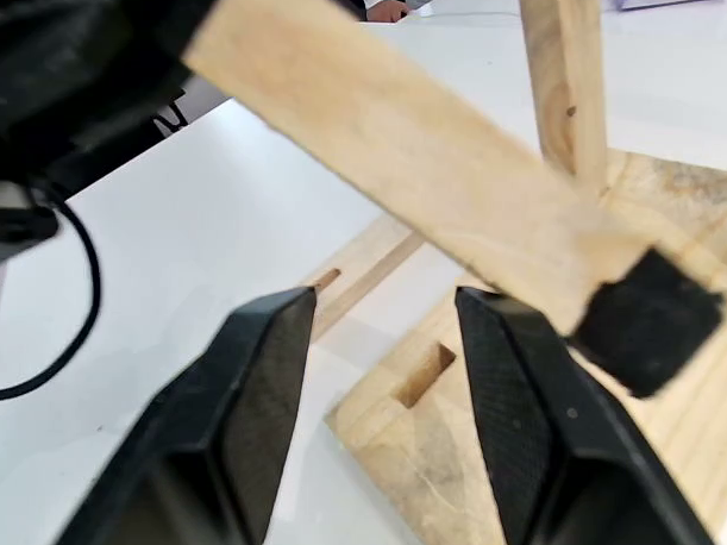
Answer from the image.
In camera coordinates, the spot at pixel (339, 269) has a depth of 27.8 cm.
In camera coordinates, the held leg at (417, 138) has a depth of 7.7 cm.
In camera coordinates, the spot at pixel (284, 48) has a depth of 7.3 cm.
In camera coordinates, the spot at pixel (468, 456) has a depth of 14.2 cm.
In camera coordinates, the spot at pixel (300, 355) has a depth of 9.4 cm.
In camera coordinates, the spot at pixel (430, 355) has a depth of 17.9 cm.
